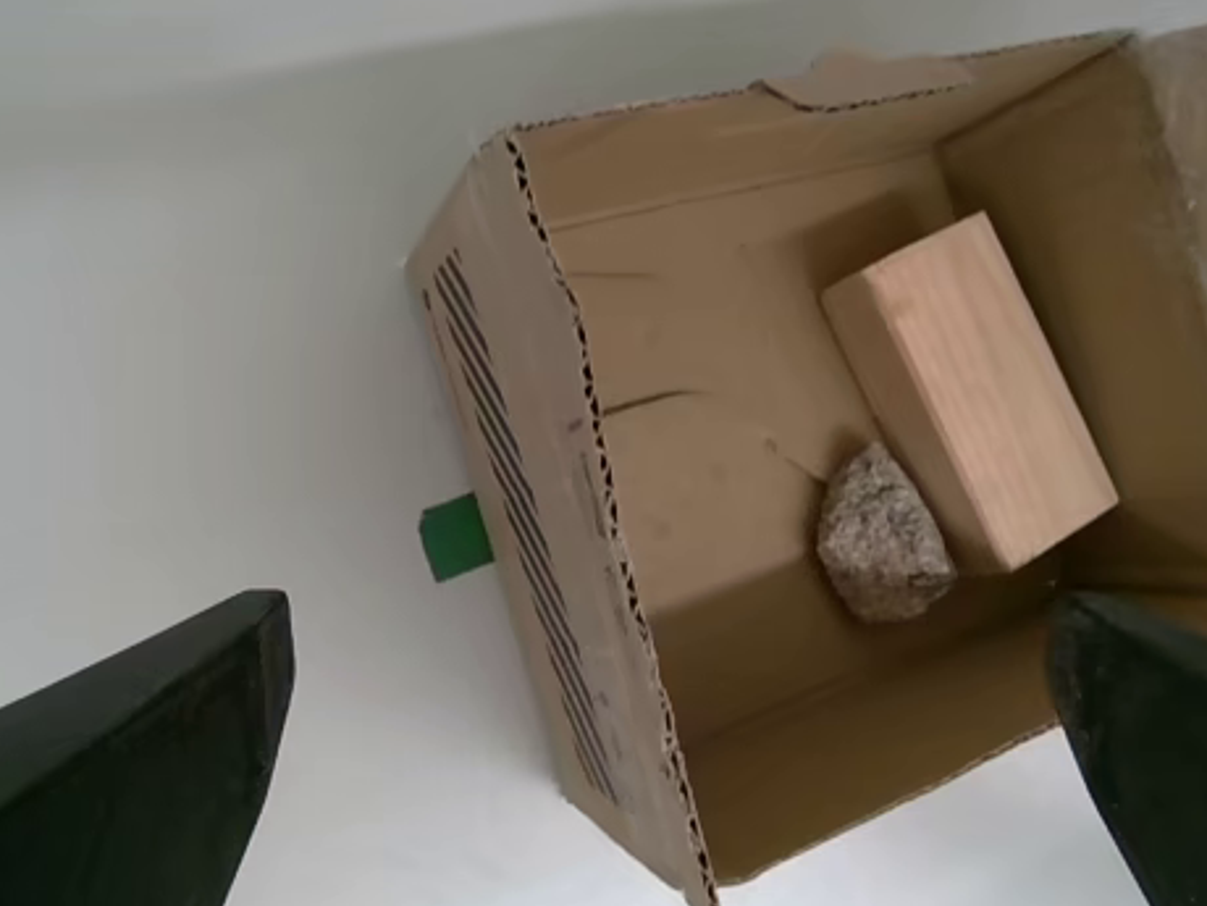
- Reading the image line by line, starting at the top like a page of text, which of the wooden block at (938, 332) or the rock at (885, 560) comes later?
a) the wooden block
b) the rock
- b
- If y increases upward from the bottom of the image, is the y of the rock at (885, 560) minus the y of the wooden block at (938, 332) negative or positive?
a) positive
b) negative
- b
